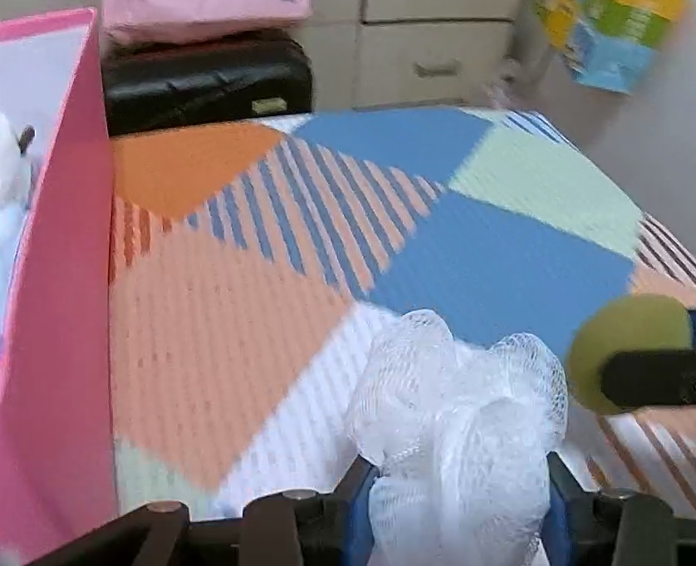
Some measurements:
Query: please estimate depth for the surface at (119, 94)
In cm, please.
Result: Around 81.8 centimeters.
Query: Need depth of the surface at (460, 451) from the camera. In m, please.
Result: Depth: 0.114 meters.
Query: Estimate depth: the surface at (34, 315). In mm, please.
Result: The depth is 152 millimeters.
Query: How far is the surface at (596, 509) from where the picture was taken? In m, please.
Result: That's 0.102 meters.
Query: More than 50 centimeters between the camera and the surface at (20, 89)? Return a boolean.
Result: False
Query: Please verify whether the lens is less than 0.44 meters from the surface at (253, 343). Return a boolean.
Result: True
